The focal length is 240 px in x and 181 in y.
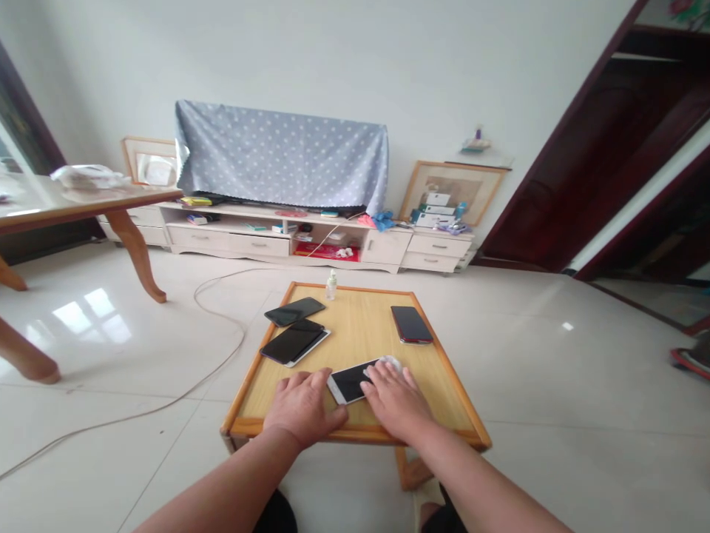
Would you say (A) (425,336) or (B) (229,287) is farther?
(B) (229,287)

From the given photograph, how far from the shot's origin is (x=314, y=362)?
49.0 cm

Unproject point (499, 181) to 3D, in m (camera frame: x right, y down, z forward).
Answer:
(1.142, -0.889, 1.988)

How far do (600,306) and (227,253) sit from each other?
3201mm

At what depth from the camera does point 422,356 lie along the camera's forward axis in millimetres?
553

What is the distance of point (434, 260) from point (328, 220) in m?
0.962

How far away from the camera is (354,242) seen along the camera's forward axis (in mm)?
2207

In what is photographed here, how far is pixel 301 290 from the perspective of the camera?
2.438ft

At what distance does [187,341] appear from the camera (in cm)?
108.2

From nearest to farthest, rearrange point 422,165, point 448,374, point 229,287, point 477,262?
1. point 448,374
2. point 229,287
3. point 422,165
4. point 477,262

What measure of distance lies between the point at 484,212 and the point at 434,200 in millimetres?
619

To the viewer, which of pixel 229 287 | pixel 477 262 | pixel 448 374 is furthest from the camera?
pixel 477 262

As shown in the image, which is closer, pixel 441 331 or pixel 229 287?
pixel 229 287

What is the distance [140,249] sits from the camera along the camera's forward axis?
1060 mm

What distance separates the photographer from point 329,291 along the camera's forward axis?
0.712 metres

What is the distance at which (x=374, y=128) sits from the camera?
1.527 m

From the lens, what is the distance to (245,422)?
1.166 ft

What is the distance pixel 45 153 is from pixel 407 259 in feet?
9.530

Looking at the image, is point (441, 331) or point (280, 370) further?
point (441, 331)

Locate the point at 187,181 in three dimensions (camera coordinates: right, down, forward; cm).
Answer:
(-125.2, -84.0, 172.4)

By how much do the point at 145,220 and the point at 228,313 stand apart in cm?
135.7

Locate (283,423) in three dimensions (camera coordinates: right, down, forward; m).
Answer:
(-0.103, 0.297, 0.319)

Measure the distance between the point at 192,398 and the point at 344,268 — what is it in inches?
55.87
